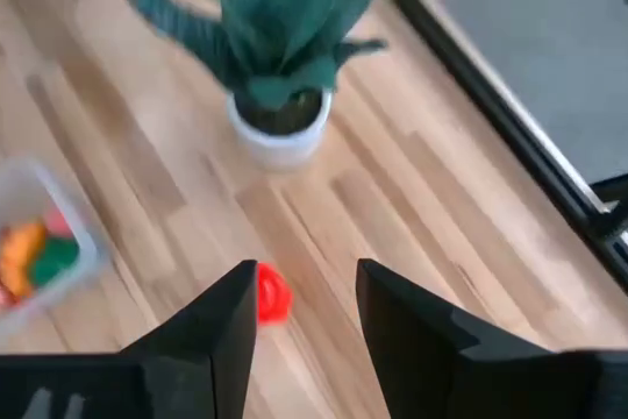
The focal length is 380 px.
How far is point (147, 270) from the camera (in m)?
0.391
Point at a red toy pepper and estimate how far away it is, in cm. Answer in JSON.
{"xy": [275, 292], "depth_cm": 34.0}
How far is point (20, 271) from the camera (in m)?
0.353
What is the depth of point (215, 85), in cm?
42.8
